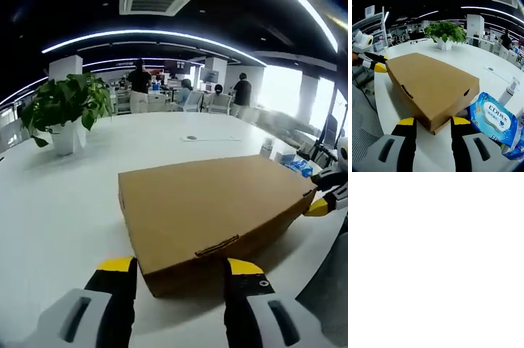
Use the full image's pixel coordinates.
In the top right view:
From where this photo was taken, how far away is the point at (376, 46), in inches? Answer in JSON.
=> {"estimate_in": 53.3}
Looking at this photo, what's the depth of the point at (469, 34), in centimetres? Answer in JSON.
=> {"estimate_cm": 401.4}
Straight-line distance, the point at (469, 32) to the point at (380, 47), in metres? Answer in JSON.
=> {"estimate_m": 5.262}
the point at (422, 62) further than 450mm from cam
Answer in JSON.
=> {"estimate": false}
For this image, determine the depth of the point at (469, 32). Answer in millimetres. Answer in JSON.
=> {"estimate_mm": 3883}
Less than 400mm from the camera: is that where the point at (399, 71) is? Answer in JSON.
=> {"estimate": true}
